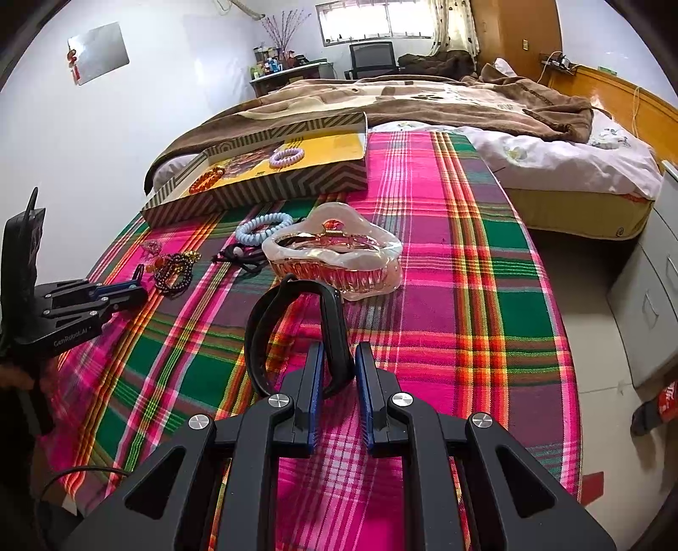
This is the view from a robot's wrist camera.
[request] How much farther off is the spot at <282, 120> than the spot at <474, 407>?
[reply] Around 64.7 cm.
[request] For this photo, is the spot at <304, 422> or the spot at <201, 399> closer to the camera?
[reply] The spot at <304, 422>.
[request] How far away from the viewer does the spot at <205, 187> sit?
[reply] Around 34.3 cm.
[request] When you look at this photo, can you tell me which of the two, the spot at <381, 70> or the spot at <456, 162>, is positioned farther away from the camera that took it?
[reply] The spot at <381, 70>.
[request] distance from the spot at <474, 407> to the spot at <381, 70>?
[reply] Around 279.3 cm.
